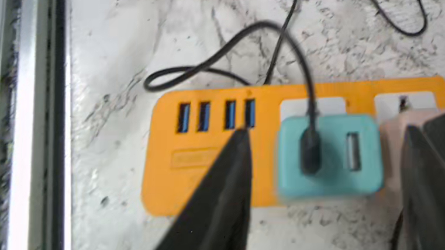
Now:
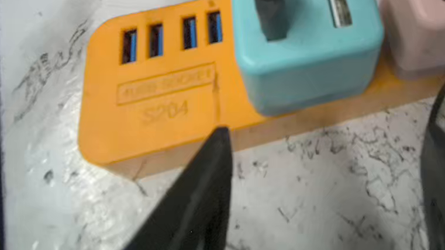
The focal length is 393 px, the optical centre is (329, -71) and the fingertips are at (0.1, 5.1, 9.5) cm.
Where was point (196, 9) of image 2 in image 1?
[237, 95]
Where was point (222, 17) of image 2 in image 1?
[256, 105]
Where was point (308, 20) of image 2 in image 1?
[332, 162]
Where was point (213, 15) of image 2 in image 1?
[249, 102]
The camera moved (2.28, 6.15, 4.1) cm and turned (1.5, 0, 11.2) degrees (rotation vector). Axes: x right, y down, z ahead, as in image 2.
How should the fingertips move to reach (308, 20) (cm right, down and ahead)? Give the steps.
In image 1: (332, 162)
Lens distortion: small, but non-square pixels can throw off triangulation
Depth ≈ 10.7 cm
Right of the camera ≈ -0.6 cm
Down from the camera ≈ 2.3 cm
Offset = (right, down, depth) - fingertips = (-0.6, 2.3, 10.7) - (0.1, 5.1, 9.5) = (-0.7, -2.8, 1.2) cm
Would the fingertips close on that exact spot? no
